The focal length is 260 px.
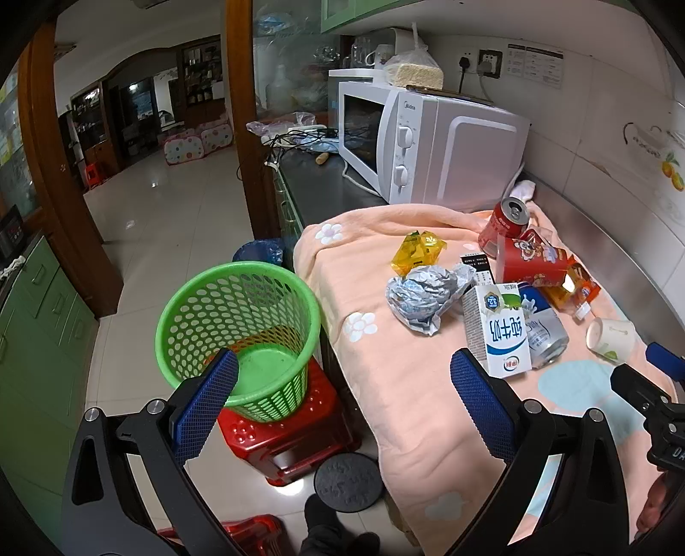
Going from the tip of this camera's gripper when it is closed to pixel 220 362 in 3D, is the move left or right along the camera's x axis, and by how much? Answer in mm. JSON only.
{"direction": "left", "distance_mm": 50}

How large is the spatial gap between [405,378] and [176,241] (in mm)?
1998

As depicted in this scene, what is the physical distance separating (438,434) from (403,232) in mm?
332

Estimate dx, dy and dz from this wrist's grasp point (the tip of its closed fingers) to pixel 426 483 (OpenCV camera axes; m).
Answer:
(0.078, 0.162, 0.055)

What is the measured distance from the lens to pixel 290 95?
93.1cm

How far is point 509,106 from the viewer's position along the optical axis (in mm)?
460

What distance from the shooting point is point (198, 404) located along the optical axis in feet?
0.238

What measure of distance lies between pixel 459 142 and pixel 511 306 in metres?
0.287

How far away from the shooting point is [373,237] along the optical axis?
449 mm

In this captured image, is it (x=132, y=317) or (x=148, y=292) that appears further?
(x=148, y=292)

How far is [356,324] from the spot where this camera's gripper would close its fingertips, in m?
0.199

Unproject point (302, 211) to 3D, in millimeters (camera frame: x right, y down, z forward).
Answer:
(-89, -134, 529)

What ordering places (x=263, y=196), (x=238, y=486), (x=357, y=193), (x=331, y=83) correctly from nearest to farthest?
(x=357, y=193) < (x=238, y=486) < (x=331, y=83) < (x=263, y=196)

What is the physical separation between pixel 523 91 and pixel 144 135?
594.9 cm

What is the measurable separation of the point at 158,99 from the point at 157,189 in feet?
9.211

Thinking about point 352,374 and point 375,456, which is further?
point 375,456

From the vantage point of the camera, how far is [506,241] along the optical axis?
1.058 feet

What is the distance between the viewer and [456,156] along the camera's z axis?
0.395 metres

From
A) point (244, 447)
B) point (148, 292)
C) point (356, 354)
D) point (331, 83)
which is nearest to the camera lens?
point (356, 354)

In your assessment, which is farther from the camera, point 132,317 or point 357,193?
point 132,317

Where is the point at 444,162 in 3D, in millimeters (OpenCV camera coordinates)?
(171, -196, 401)

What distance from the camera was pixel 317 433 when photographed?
0.532 m

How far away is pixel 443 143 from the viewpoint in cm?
37.4

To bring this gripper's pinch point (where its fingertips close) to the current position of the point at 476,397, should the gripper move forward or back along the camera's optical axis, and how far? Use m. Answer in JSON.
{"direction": "back", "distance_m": 0.046}

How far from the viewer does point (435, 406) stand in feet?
0.797

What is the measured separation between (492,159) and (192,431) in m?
0.563

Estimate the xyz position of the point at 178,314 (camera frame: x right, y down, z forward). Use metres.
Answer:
(-0.289, 0.066, 0.388)
